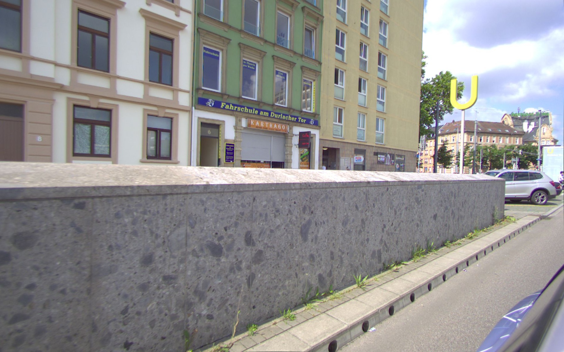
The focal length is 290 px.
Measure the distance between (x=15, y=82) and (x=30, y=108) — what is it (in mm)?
870

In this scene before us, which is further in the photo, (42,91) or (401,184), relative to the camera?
(42,91)

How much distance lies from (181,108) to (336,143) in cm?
1166

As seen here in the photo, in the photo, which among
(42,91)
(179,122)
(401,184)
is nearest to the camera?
(401,184)

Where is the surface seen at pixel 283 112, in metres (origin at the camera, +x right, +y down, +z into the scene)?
(0.32, -3.53, 17.75)

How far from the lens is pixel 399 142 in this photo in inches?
1070

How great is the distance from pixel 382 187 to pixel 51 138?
11442mm

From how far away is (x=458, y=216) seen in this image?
238 inches

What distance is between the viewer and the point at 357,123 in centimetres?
2263

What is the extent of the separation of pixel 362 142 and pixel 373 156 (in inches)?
82.8

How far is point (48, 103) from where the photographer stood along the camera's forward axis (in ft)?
33.6

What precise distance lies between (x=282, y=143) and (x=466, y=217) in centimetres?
1267

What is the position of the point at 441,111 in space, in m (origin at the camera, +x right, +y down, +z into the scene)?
(26.32, -9.48, 47.10)

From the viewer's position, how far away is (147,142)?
42.1 feet

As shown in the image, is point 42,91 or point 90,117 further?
point 90,117

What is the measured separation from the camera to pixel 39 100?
33.2 ft

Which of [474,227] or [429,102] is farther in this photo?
[429,102]

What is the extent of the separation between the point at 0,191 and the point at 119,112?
11.8 meters

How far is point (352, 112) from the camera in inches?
874

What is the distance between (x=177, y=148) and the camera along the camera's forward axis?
13481mm

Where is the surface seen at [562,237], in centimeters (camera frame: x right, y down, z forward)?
(669, 146, 686)

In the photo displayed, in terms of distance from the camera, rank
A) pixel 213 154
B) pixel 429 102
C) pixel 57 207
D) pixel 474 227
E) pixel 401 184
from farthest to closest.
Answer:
pixel 429 102 > pixel 213 154 > pixel 474 227 > pixel 401 184 > pixel 57 207

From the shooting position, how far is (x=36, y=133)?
395 inches
